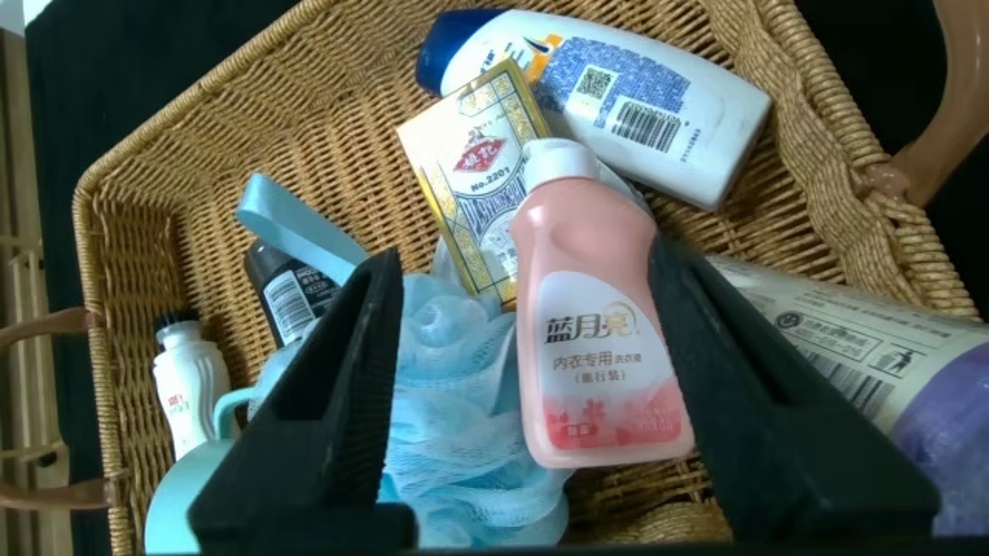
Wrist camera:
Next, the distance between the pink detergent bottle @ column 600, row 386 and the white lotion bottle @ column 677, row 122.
The pink detergent bottle @ column 600, row 386 and the white lotion bottle @ column 677, row 122 sit about 121 millimeters from each other.

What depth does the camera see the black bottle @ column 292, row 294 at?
The distance between the lens and the black bottle @ column 292, row 294 is 263 millimeters.

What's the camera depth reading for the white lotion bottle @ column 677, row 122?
In this image, the depth of the white lotion bottle @ column 677, row 122 is roughly 207 millimeters.

